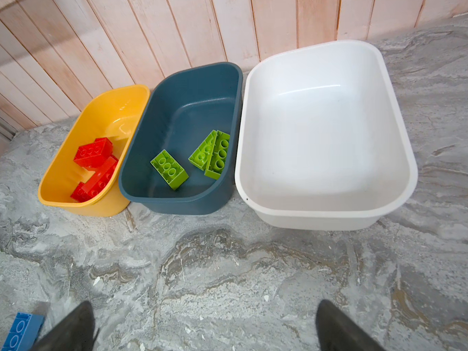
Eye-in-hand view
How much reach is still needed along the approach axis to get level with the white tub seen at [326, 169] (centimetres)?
21.8 centimetres
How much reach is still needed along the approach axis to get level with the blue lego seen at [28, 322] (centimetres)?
14.3 centimetres
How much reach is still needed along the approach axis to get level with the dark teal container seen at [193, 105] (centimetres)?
40.9 centimetres
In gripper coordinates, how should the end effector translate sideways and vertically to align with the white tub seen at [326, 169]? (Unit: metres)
Right: 0.156 metres, then down: 0.033 metres
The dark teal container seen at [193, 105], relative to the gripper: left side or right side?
Left
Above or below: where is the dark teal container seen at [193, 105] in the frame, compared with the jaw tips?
Above
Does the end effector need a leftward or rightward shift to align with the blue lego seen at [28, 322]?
Left
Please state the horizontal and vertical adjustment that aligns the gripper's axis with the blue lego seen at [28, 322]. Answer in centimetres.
Left: 25.1 centimetres, then down: 22.0 centimetres
